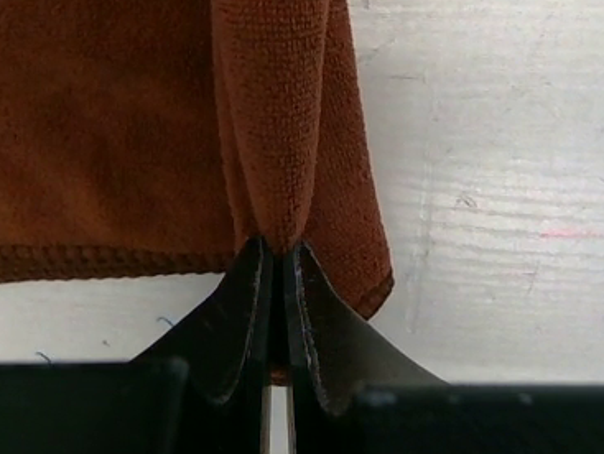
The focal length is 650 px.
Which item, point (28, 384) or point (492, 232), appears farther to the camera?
point (492, 232)

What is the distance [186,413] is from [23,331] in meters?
0.16

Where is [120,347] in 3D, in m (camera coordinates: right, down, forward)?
(-0.052, 0.035, 0.187)

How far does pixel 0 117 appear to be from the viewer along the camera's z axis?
16.7cm

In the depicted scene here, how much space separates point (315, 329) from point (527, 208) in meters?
0.10

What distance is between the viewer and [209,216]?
0.17 metres

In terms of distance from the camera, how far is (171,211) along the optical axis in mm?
171

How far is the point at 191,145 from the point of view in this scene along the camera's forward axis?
0.17m

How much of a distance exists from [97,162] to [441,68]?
0.302ft

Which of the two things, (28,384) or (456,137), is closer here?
(28,384)

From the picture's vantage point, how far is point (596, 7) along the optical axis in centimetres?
15.6

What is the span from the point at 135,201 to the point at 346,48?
0.07 m

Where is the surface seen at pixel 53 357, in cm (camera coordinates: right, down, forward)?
(-7.3, 3.8, 19.0)

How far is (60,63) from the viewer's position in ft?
0.53

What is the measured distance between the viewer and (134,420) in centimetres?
3.3

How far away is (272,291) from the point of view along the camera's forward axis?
122 millimetres

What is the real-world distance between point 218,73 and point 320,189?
0.126ft

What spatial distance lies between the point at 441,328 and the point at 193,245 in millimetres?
71

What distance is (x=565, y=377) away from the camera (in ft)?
0.11

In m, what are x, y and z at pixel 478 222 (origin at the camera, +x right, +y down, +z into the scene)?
(0.046, -0.001, 0.172)
